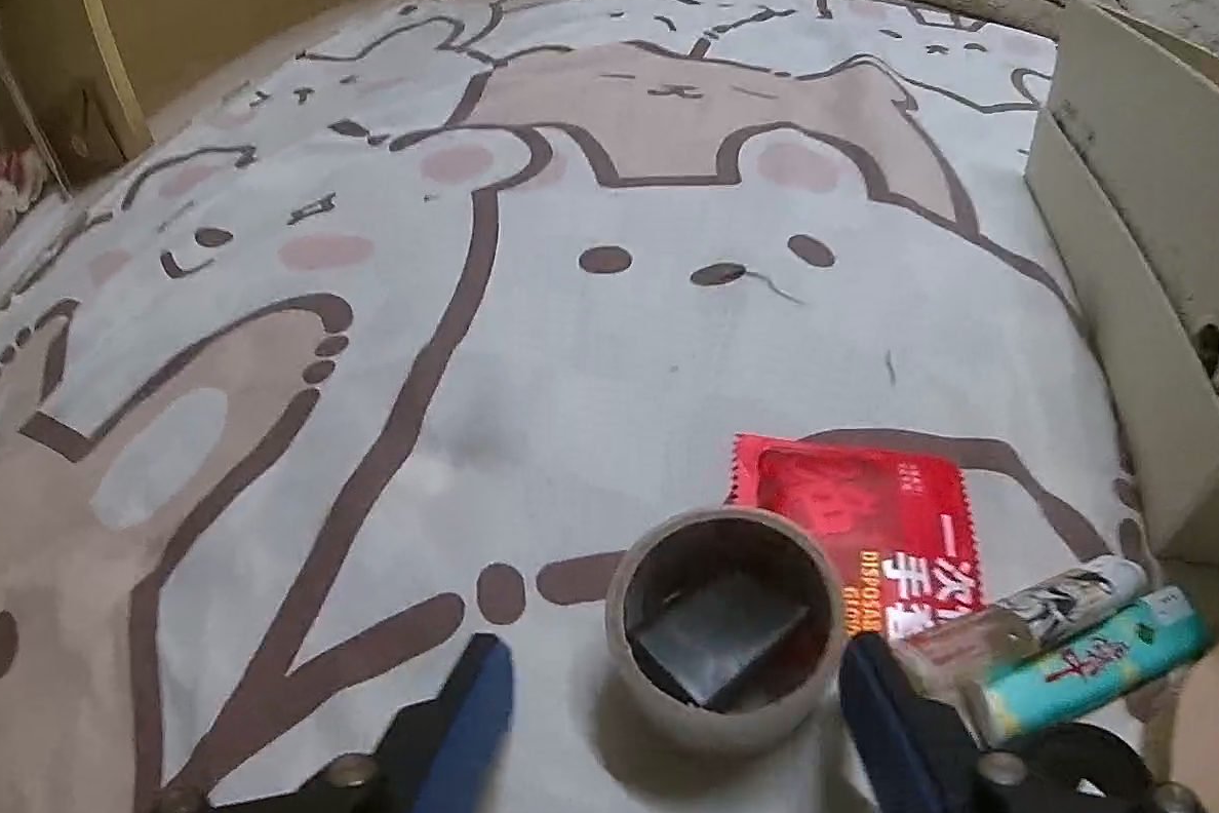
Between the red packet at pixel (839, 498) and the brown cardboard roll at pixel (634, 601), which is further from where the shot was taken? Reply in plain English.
Of the two, the brown cardboard roll at pixel (634, 601) and the red packet at pixel (839, 498), the farther is the red packet.
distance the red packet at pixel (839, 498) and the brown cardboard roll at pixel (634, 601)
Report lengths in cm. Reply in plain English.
The Euclidean distance from the red packet at pixel (839, 498) to the brown cardboard roll at pixel (634, 601) measures 6.6 centimetres.
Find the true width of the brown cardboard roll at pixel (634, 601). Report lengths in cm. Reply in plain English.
For the brown cardboard roll at pixel (634, 601), the width is 4.2 centimetres.
